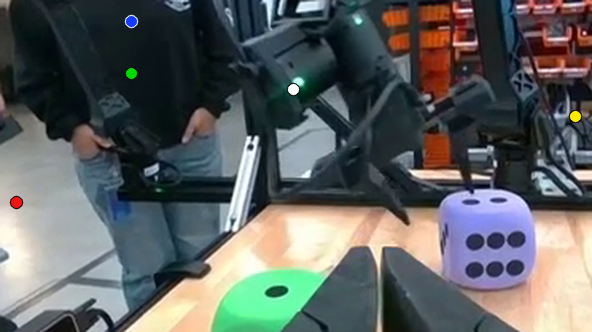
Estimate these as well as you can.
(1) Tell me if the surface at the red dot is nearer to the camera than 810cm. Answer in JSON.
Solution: {"result": true}
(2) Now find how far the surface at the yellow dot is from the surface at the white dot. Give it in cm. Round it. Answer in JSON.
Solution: {"result_cm": 204}
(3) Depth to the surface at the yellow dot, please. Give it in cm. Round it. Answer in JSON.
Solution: {"result_cm": 208}
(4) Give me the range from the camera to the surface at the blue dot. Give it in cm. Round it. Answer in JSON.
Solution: {"result_cm": 116}
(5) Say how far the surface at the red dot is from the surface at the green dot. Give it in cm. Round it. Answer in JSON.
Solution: {"result_cm": 304}
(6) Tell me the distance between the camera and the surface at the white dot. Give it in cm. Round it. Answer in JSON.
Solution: {"result_cm": 40}
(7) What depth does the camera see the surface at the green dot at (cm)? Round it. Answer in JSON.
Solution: {"result_cm": 118}
